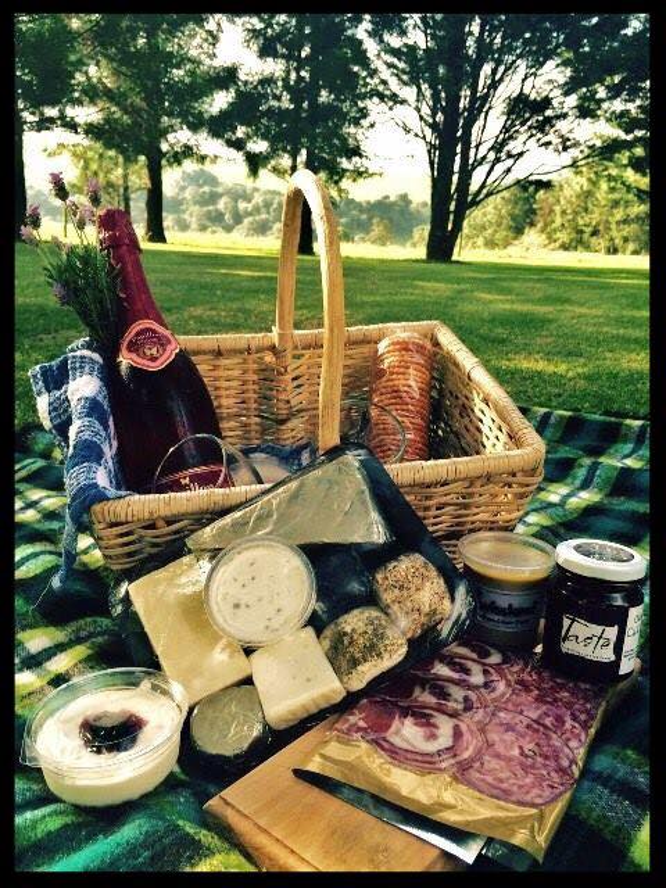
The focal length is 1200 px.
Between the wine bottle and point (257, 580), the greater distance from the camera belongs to the wine bottle.
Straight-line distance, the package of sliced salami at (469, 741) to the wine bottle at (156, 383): 18 inches.
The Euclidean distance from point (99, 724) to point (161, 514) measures 6 inches.
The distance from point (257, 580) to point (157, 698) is 4 inches.
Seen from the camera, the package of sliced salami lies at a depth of 31 inches.
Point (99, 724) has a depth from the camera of 31 inches.
